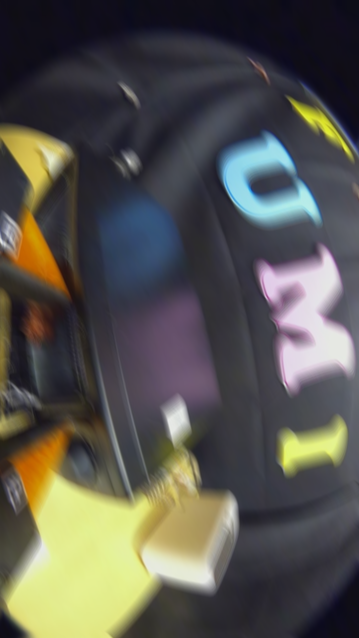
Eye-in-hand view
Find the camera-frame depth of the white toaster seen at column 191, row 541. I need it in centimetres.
Roughly 24 centimetres.

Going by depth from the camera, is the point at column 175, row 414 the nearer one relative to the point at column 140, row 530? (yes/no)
yes

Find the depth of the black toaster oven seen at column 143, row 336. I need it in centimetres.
Its depth is about 17 centimetres.

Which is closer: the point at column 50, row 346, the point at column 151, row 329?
Pretty sure it's the point at column 151, row 329.

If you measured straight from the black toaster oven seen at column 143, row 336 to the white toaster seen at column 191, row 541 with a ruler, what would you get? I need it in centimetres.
Straight line: 37 centimetres.

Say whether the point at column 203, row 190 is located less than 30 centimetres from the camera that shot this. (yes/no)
no

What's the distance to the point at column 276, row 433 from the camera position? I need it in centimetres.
55 centimetres or so.

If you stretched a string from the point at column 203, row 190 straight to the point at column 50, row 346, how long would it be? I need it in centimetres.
Just about 65 centimetres.

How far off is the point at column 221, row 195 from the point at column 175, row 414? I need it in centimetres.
Roughly 65 centimetres.

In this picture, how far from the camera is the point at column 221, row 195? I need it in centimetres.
I'd estimate 60 centimetres.

